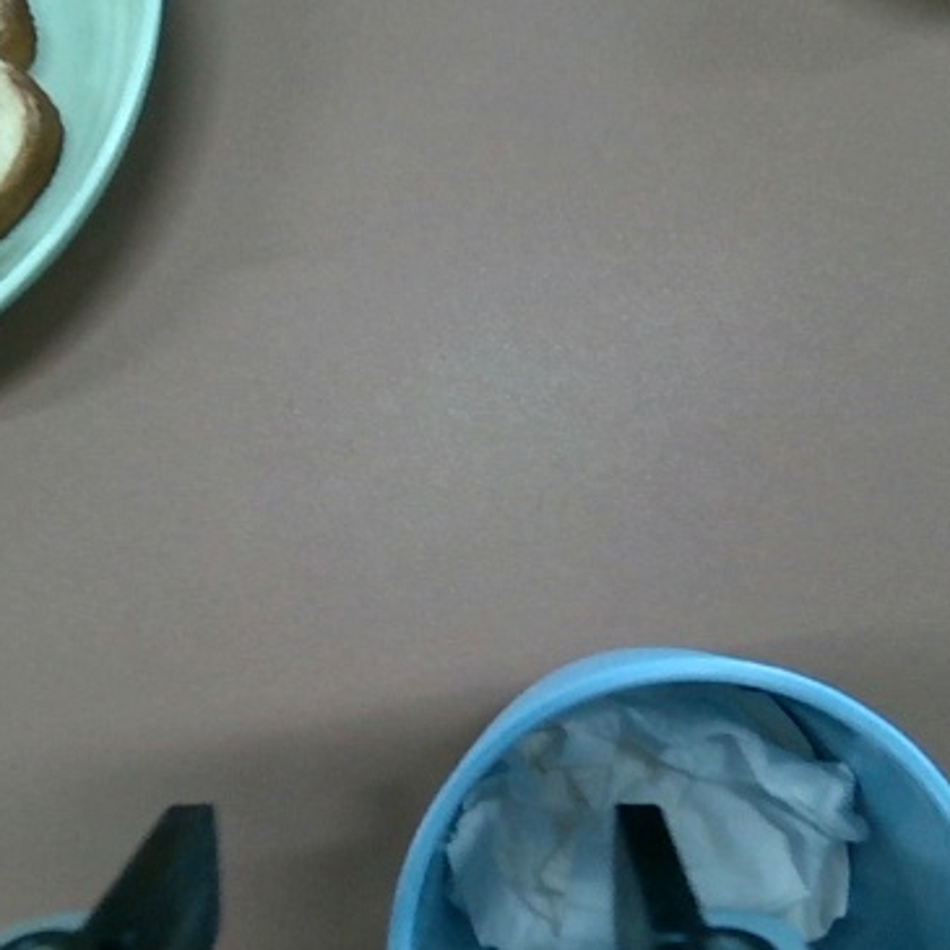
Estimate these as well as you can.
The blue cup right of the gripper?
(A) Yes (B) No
(A) Yes
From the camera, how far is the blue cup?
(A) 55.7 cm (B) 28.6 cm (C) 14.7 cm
(C) 14.7 cm
